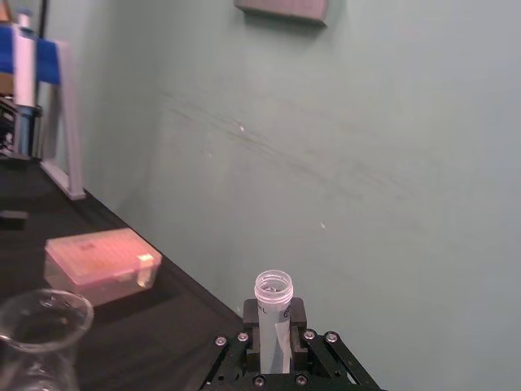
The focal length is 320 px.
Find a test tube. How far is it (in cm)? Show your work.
Location: (273, 285)
Edges: (259, 322), (289, 322)
Size in pixels = 289 − 259 = 30 px
True size ≈ 1.4 cm
Depth = focal length × true size ÷ size in pixels = 320 × 1.4 ÷ 30 = 14.9 cm
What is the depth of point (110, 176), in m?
1.210
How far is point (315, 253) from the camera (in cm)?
77.7
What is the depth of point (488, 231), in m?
0.581
